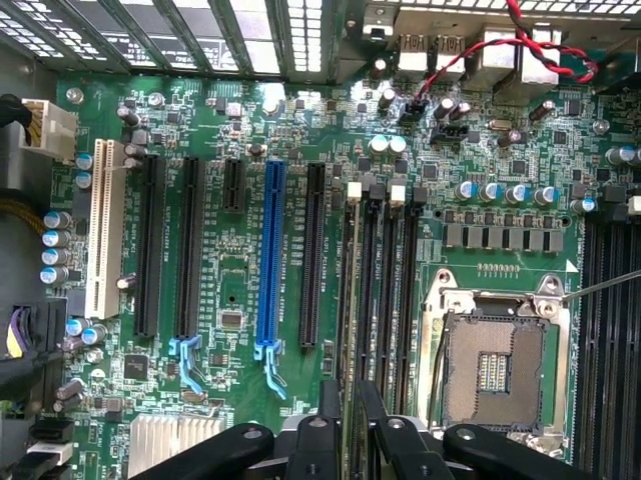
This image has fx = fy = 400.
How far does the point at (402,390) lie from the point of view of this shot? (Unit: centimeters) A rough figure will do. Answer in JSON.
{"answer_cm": 20}
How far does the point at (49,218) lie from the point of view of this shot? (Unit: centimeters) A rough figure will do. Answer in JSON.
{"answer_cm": 19}
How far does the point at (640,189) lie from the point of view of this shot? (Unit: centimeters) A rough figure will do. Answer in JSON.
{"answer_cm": 20}
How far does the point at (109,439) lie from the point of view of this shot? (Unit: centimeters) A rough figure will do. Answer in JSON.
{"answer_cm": 20}
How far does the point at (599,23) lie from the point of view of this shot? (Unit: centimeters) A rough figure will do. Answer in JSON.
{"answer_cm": 17}
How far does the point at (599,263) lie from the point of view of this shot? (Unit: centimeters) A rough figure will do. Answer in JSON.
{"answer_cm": 20}
